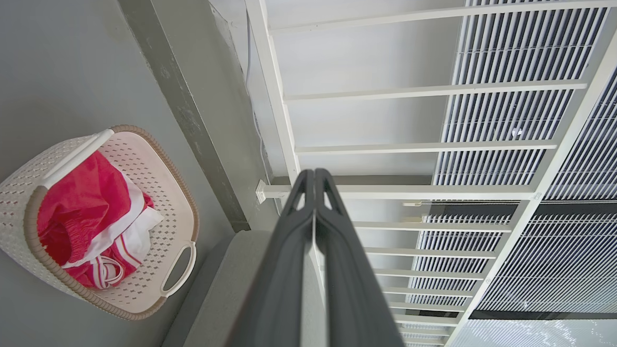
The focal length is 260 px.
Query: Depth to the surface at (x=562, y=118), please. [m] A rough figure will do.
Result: Around 0.72m.
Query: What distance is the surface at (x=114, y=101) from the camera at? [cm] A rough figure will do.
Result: 50cm or so.
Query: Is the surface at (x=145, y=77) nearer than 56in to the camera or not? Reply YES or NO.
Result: YES
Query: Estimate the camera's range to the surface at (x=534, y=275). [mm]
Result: About 1244mm from the camera.
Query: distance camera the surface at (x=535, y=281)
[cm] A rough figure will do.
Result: Roughly 127cm.
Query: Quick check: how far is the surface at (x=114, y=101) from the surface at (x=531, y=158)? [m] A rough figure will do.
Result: Straight line: 1.21m.
